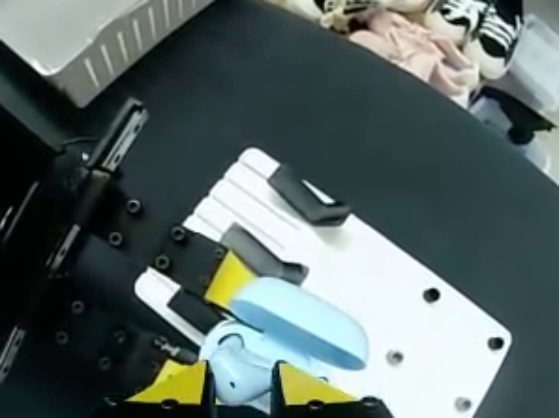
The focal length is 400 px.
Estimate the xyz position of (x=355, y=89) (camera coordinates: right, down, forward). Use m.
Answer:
(0.079, -0.123, 0.389)

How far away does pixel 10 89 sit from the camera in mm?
360

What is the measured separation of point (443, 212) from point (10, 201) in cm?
34.1

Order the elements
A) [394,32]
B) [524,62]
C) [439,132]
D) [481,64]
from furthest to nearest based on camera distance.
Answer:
[524,62] → [481,64] → [394,32] → [439,132]

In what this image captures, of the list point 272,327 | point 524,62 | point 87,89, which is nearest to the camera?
point 272,327

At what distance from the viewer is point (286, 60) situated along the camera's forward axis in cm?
39.4

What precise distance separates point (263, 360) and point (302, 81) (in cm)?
31.7

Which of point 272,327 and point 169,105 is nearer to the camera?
point 272,327

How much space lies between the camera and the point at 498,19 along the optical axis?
0.696 metres

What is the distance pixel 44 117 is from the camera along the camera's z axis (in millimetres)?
350

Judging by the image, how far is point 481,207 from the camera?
35.6 cm

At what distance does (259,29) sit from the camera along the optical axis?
40.8cm

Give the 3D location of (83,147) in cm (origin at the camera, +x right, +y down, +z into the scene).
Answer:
(-18.5, -6.0, 34.0)

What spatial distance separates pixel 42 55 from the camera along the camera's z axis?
14.97 inches

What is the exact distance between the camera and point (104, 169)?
14.8cm

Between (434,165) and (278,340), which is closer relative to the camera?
(278,340)

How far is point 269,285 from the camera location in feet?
0.382

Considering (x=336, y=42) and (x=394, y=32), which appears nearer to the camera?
(x=336, y=42)

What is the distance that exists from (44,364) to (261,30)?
39.8cm

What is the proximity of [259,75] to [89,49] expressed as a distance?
0.555 feet

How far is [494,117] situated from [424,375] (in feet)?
3.353

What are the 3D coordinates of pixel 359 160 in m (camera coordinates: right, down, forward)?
(0.074, -0.045, 0.360)

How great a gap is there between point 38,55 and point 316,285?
403mm
